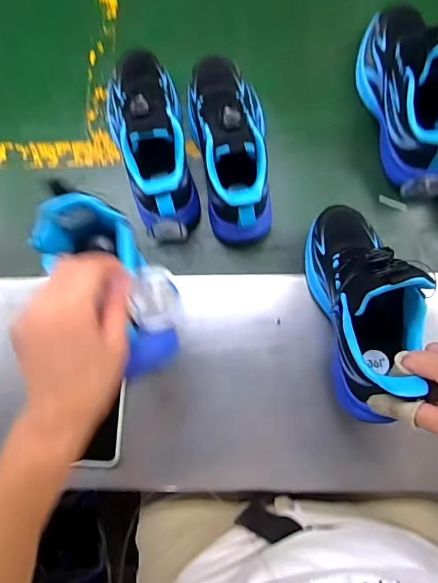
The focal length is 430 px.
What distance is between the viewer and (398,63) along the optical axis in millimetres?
493

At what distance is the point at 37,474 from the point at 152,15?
0.608 meters

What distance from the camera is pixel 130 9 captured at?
61.0cm

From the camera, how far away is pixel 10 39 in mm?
650

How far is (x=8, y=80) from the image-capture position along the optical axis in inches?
24.60

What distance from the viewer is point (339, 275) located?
413 mm

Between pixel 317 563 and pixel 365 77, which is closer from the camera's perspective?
pixel 317 563

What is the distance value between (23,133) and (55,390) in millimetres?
450

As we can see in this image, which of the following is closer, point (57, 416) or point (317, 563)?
point (57, 416)

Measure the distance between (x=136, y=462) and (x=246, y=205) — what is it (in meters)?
0.318

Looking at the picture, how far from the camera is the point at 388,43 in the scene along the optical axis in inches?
20.62

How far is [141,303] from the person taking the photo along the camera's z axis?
1.124ft

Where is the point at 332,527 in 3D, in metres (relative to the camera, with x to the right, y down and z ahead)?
(0.107, 0.223, 0.404)

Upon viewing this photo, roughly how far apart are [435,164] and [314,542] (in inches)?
16.19

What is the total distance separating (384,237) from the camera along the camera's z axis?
532mm

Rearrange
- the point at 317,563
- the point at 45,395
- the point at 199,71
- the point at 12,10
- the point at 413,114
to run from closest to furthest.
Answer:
the point at 45,395 < the point at 317,563 < the point at 413,114 < the point at 199,71 < the point at 12,10

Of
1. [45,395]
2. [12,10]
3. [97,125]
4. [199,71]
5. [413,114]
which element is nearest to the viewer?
[45,395]

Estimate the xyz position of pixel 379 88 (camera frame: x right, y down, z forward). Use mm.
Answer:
(195, -247, 527)

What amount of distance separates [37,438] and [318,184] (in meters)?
0.446

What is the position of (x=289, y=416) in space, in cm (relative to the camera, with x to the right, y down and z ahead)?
(8.1, 14.5, 49.5)

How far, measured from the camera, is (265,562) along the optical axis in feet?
1.199

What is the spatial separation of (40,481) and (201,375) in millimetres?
250

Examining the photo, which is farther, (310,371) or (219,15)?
(219,15)
